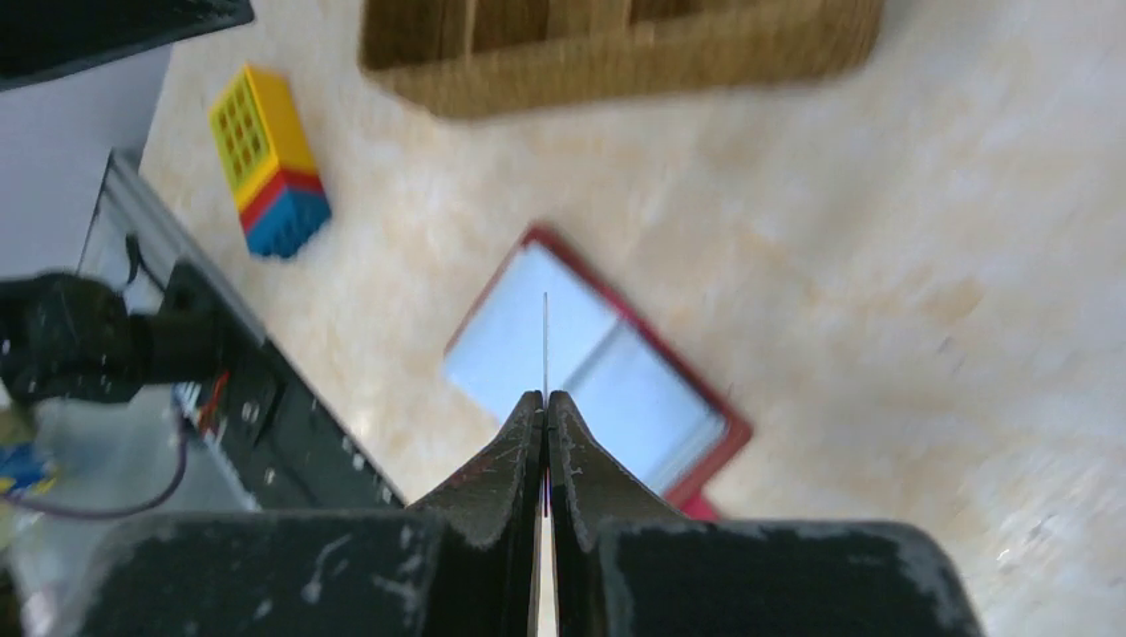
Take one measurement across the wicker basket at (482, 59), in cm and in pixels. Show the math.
Physical size: about 25.5 cm
Opposite edges: (360, 59), (865, 59)
Size in pixels = 865 - 360 = 505 px
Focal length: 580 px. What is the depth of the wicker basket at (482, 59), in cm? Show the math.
Distance = focal length * physical size / size in pixels = 580 * 25.5 / 505 = 29.3 cm
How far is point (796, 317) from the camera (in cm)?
25.3
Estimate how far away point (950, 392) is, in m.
0.223
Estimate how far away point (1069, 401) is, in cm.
20.4
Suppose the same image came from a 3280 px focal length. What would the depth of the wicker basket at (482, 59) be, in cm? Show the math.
Distance = focal length * physical size / size in pixels = 3280 * 25.5 / 505 = 165.6 cm
